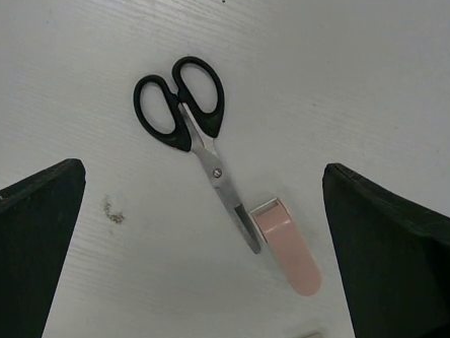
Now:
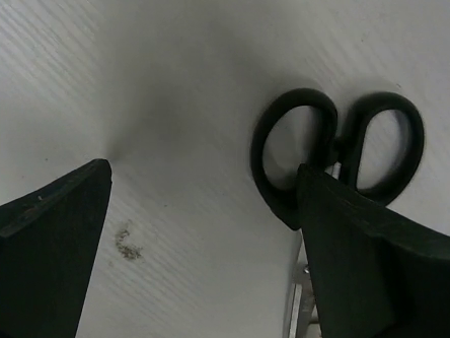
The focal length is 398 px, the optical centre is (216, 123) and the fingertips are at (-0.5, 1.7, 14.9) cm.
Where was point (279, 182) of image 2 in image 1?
[166, 130]
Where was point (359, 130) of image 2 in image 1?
[178, 83]
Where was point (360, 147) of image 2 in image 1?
[186, 91]
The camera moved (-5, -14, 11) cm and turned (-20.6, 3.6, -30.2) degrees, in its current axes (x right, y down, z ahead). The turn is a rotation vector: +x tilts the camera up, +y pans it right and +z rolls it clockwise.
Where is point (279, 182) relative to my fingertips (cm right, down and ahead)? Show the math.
Same point in image 1: (166, 130)
Lens distortion: small
With the camera's turn undone = (166, 130) rotated by (20.6, -3.6, 30.2) degrees = (180, -49)
Disparity in y = -49 - 182 = -231 px
Pixels from centre = -49 - 123 = -172 px
Depth = (focal length * move down - pixels from centre * move ahead) / disparity = (398 * (-14) - (-172) * 11) / (-231) = (-5572 - (-1892)) / (-231) = -3680 / (-231) = 15.9 cm
Right of the camera = (x - centre x) * depth / focal length = (279 - 216) * 15.9 / 398 = 2.5 cm
Down from the camera = (y - centre y) * depth / focal length = (182 - 123) * 15.9 / 398 = 2.4 cm
From the fingertips = (right, down, depth) - fingertips = (2.5, 2.4, 15.9) - (-0.5, 1.7, 14.9) = (3.0, 0.7, 1.0) cm
Between the fingers? maybe
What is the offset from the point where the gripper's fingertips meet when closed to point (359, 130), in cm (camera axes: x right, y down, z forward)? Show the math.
Same point in image 1: (178, 83)
Lens distortion: small
With the camera's turn undone = (178, 83) rotated by (20.6, -3.6, 30.2) degrees = (216, -91)
Disparity in y = -91 - 130 = -221 px
Pixels from centre = -91 - 123 = -214 px
Depth = (focal length * move down - pixels from centre * move ahead) / disparity = (398 * (-14) - (-214) * 11) / (-221) = (-5572 - (-2354)) / (-221) = -3218 / (-221) = 14.6 cm
Right of the camera = (x - centre x) * depth / focal length = (359 - 216) * 14.6 / 398 = 5.2 cm
Down from the camera = (y - centre y) * depth / focal length = (130 - 123) * 14.6 / 398 = 0.3 cm
From the fingertips = (right, down, depth) - fingertips = (5.2, 0.3, 14.6) - (-0.5, 1.7, 14.9) = (5.7, -1.4, -0.3) cm
Between the fingers? no
